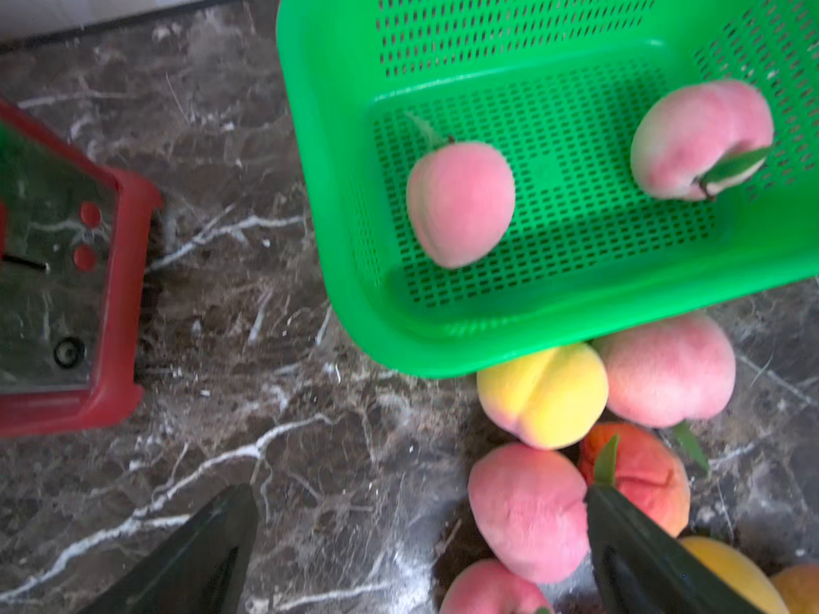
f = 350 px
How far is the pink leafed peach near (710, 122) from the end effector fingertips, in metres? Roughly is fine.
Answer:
0.29 metres
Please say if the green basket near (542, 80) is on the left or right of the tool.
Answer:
right
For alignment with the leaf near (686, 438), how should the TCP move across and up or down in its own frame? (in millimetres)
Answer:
right: 177 millimetres; down: 88 millimetres
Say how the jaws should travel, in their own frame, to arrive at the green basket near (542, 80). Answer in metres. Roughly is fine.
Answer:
right: 0.11 metres; up: 0.12 metres; forward: 0.30 metres
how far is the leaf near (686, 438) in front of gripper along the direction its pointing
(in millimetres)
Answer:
104 millimetres
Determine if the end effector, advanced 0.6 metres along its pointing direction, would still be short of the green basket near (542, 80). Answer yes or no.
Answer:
no
